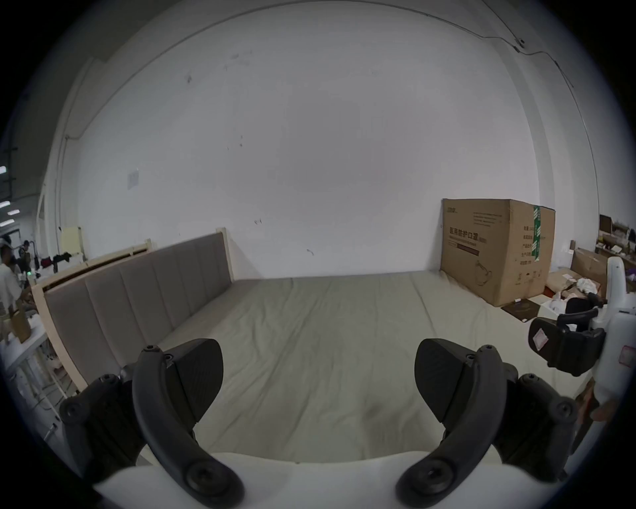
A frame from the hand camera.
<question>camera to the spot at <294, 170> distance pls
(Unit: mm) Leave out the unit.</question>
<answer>1093</answer>
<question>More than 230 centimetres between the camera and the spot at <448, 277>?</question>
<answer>no</answer>
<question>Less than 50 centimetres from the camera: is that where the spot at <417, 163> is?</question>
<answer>no</answer>
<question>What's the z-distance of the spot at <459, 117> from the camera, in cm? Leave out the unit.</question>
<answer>88.2</answer>
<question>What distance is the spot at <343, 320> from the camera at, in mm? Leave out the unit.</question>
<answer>708</answer>
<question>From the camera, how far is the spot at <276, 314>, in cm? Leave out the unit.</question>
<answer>78.5</answer>
